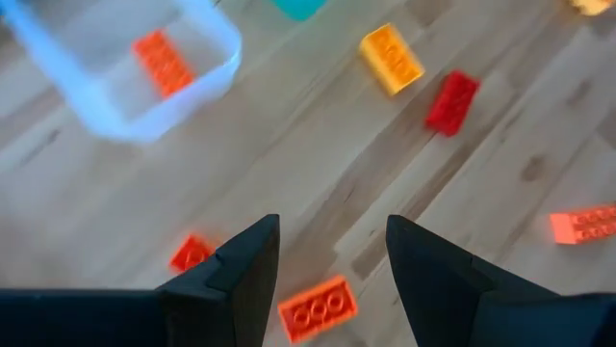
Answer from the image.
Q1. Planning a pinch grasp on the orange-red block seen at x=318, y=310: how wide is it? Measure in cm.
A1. Looks like 3.7 cm.

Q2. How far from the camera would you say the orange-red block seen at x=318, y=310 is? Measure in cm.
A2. 27.1 cm.

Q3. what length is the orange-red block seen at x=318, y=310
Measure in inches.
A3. Best guess, 2.5 in.

